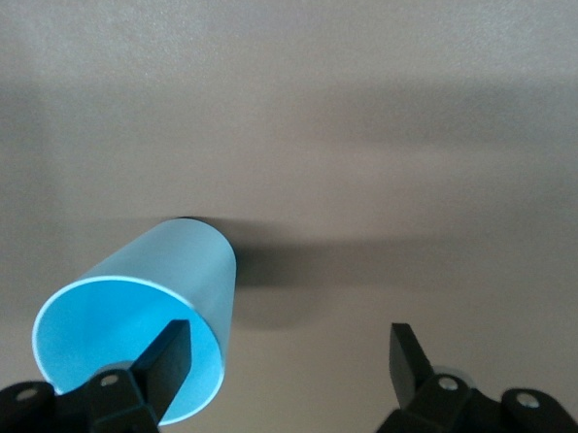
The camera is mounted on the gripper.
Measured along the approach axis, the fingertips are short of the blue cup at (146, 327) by 1.7 inches.
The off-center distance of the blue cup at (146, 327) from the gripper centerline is 3.2 inches left.
